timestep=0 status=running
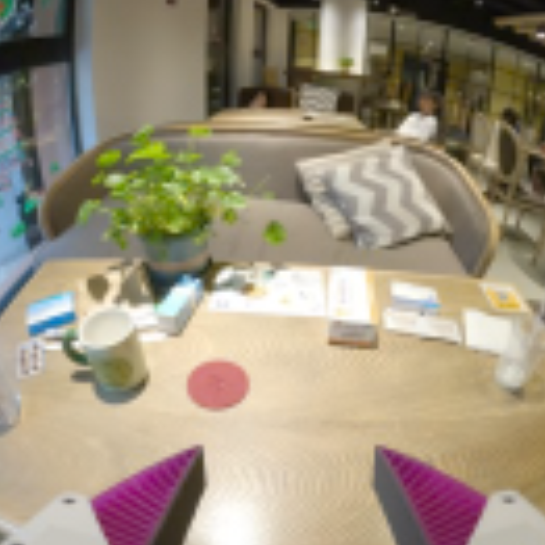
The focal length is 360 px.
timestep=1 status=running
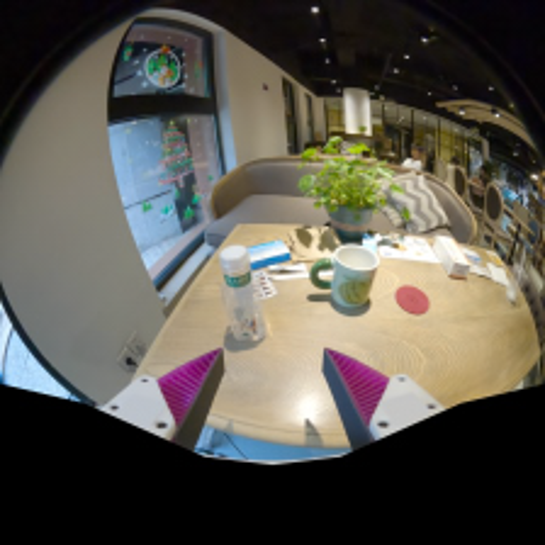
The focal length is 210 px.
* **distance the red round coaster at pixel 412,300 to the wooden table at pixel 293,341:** 27.9 cm
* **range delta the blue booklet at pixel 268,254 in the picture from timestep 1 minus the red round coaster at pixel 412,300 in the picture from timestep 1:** 13.7 cm
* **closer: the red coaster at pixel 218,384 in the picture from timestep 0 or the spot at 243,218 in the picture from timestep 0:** the red coaster at pixel 218,384 in the picture from timestep 0
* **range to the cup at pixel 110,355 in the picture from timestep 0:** 43.1 cm
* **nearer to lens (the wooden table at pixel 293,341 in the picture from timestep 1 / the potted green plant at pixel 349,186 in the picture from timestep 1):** the wooden table
